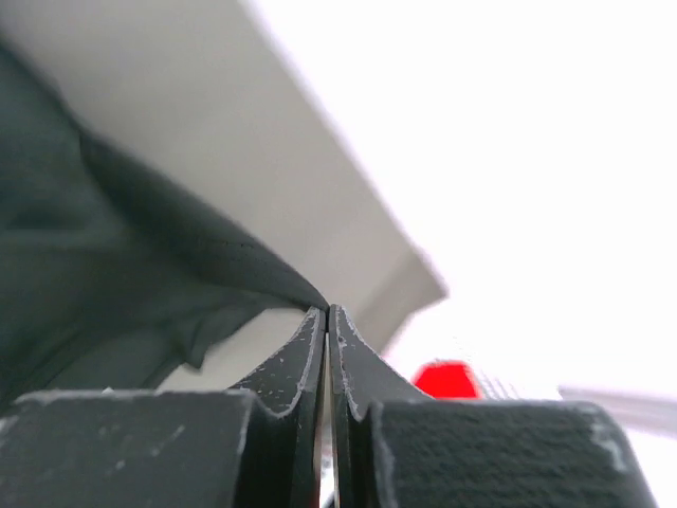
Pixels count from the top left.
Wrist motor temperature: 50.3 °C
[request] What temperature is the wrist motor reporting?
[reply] The wrist motor is reporting 50.3 °C.
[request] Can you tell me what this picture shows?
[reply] A gripper's two dark jaws are pinching the corner of a dark piece of fabric above a blurry, pale background.
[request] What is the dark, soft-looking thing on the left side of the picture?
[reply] It looks like a piece of dark cloth.
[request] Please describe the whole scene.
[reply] Two black gripper fingers come up from the bottom of the view and hold the tip of a dark greenish-grey cloth that stretches off to the left. Behind it is a plain beige surface next to a very bright white area. A blurry red patch shows just behind the right finger.
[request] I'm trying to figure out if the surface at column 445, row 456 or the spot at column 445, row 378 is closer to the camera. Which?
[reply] the surface at column 445, row 456
